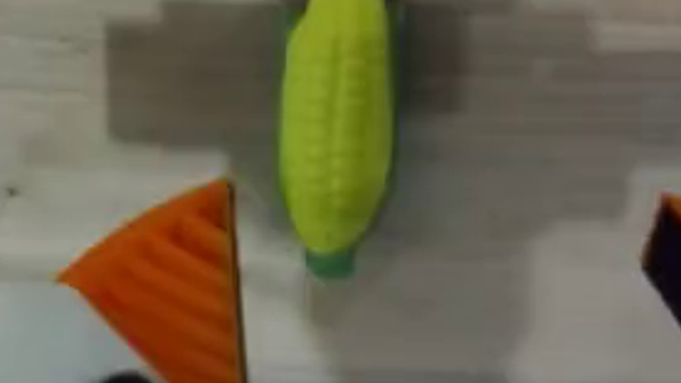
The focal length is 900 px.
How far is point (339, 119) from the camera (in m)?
0.25
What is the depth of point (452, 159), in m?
0.29
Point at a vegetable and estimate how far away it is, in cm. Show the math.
Pixel: (336, 105)
Edge pixels: (281, 113), (396, 121)
Apparent span = sqrt((396 - 281)^2 + (121 - 113)^2) = 115 px
Actual span: about 3.3 cm
Depth = focal length * actual span / apparent span = 900 * 3.3 / 115 = 25.8 cm
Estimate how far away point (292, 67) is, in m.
0.26
